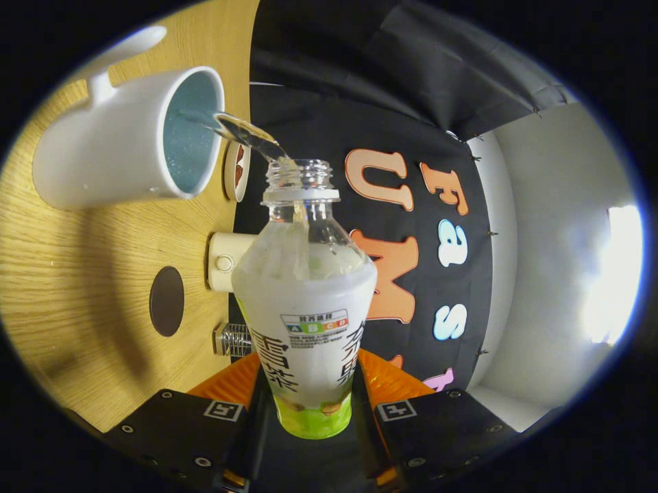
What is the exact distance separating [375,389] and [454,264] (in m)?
0.959

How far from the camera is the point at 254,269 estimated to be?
7.5 cm

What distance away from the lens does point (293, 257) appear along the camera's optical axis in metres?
0.075

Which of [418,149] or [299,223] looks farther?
[418,149]

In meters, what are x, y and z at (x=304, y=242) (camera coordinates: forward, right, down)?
(0.078, -0.008, -0.002)

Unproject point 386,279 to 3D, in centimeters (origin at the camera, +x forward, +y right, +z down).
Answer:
(73.9, 19.8, 12.7)

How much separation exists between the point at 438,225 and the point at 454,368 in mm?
833

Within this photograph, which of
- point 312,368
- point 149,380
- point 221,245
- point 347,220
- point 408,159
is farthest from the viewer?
point 408,159

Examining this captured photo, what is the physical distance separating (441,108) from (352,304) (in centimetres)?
132.9

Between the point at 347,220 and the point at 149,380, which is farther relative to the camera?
the point at 347,220

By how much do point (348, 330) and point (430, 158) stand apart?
45.06 inches

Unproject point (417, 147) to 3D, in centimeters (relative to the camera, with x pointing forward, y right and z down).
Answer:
(93.6, 43.9, -55.4)

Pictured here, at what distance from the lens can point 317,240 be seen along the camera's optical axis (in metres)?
0.079

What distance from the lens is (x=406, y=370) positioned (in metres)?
0.739

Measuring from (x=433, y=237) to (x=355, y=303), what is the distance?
886 millimetres

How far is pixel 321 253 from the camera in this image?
0.252 ft

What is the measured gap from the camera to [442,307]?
82.9 cm

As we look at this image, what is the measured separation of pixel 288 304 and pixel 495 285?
60.48 inches

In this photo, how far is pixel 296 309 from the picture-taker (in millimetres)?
69

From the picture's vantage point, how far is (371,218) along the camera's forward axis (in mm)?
762

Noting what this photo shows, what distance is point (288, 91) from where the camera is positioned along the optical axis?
0.755m

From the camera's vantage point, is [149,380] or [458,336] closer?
[149,380]

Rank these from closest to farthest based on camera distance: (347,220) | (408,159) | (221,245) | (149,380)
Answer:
(149,380), (221,245), (347,220), (408,159)
